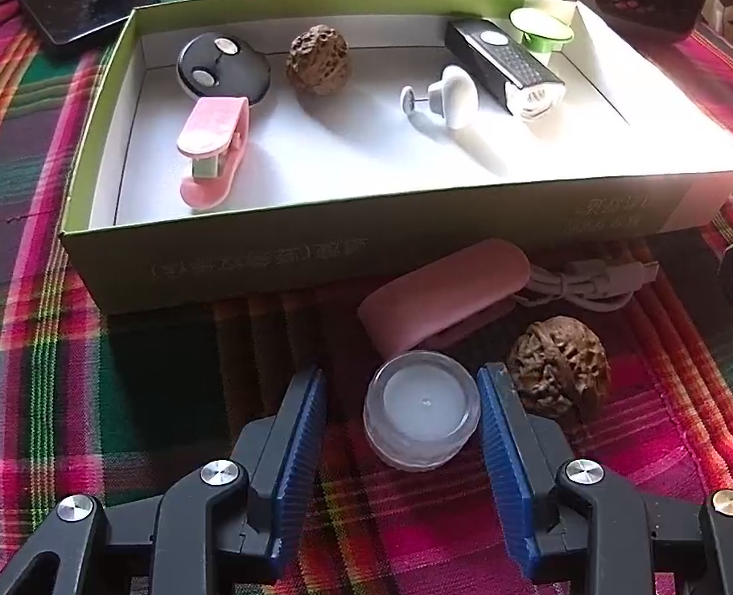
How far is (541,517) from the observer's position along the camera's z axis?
0.239 feet

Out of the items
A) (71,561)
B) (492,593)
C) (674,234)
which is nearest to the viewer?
(71,561)

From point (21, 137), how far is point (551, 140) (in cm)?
25.3

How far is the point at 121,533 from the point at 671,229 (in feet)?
0.70

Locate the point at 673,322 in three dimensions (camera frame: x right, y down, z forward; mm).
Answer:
(111, 12, 156)

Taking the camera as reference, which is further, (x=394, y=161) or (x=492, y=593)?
(x=394, y=161)

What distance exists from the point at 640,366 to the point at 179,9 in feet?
0.77

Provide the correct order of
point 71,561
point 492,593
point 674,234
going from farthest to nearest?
point 674,234 > point 492,593 > point 71,561

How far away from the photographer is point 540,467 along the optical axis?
0.08m

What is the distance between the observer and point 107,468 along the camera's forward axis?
121mm

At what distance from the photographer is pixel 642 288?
0.16m

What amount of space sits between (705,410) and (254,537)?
0.483 feet

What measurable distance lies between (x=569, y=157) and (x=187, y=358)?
0.562 ft

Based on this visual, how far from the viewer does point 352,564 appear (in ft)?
0.37

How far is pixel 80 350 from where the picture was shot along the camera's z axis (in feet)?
0.46

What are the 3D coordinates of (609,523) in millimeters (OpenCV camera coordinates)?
(37, 36, 65)

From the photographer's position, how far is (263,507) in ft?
0.25

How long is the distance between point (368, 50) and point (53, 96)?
0.17m

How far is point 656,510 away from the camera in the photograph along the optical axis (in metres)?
0.07

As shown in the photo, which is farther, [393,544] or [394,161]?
[394,161]

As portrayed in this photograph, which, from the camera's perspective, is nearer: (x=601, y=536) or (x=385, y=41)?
(x=601, y=536)

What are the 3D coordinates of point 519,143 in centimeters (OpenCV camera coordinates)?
(6.6, -6.6, 19.9)

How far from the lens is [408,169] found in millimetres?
185
